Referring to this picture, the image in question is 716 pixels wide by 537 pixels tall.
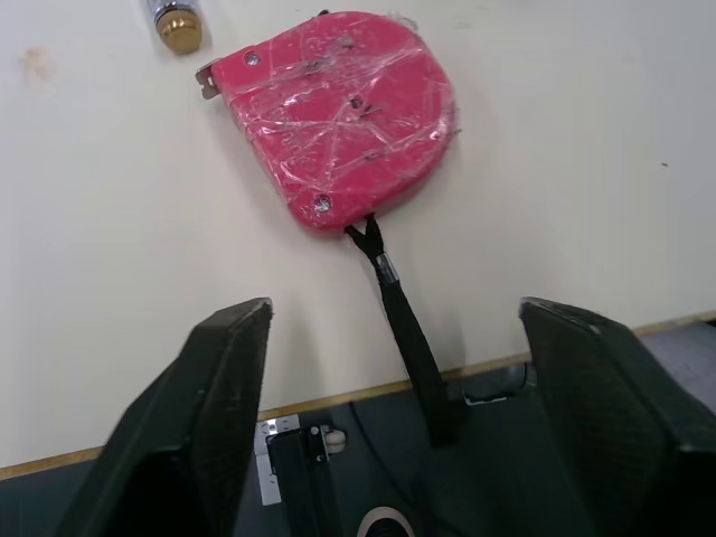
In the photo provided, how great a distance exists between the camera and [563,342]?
3.22 inches

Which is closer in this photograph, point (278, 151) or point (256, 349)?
point (256, 349)

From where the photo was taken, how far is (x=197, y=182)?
0.136 metres

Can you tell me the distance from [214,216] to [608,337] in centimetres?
10.9

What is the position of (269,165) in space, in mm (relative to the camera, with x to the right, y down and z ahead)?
(-26, -29, 122)

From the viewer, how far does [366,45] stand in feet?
0.428

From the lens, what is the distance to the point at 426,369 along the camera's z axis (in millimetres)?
119

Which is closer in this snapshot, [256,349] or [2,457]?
[256,349]

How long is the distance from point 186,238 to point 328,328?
0.051 meters

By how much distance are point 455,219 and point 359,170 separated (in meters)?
0.035

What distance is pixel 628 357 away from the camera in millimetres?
67

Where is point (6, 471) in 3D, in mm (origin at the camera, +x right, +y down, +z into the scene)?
(-96, 55, 117)

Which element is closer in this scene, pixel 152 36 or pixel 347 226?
pixel 347 226

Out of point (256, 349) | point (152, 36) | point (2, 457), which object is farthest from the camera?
point (152, 36)

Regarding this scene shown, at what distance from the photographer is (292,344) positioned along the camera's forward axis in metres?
0.128

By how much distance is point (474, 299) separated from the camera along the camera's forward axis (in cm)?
13.1

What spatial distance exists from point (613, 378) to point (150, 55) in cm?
16.0

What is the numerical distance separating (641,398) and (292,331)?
9.0cm

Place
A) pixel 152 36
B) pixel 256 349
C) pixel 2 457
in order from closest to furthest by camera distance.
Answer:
pixel 256 349
pixel 2 457
pixel 152 36

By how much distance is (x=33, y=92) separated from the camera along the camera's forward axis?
0.141 meters

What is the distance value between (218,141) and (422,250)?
0.073 m

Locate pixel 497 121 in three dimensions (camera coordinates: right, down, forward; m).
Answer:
(0.044, -0.048, 0.142)

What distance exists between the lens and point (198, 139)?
140 mm
